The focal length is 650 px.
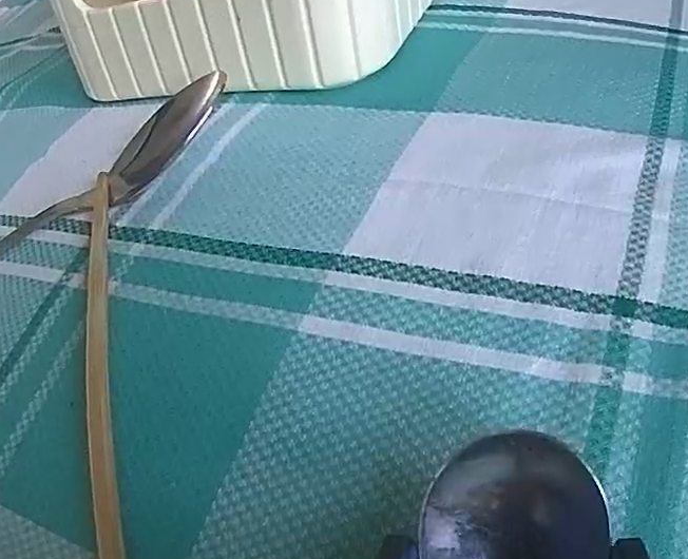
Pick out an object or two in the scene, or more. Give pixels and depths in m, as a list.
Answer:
- plain steel spoon (517, 550): 0.100 m

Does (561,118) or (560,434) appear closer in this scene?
(560,434)

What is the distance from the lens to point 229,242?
0.655 ft

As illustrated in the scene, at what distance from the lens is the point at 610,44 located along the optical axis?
0.806 ft

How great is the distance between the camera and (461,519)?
0.343 feet

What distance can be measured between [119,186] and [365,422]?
13.5 centimetres

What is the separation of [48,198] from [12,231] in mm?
20

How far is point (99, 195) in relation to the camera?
0.741 feet

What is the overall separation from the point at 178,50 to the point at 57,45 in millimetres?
182

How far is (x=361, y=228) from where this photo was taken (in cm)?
19.0

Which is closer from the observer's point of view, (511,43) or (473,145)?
(473,145)

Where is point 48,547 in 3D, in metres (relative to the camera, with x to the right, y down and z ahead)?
(-0.077, 0.061, 0.140)

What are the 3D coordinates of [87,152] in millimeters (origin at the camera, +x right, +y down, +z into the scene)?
(-113, -57, 263)

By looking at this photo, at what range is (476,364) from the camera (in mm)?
149

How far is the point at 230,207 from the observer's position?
0.211m

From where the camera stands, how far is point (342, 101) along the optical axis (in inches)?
9.59

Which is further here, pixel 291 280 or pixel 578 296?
pixel 291 280

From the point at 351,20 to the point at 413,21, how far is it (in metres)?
0.052
